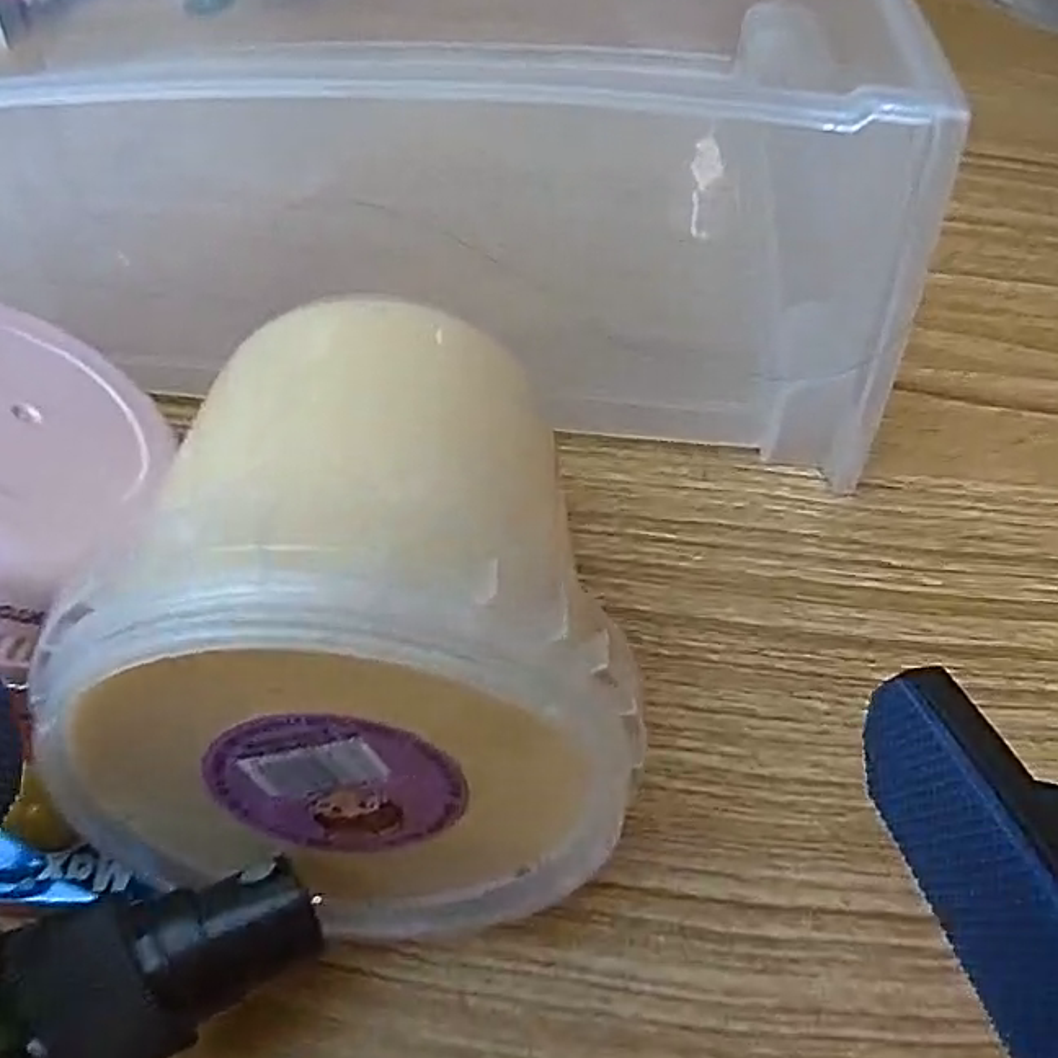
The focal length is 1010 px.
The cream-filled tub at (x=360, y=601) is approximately 5.6cm in width.
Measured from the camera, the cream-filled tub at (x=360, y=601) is 8.8cm away.
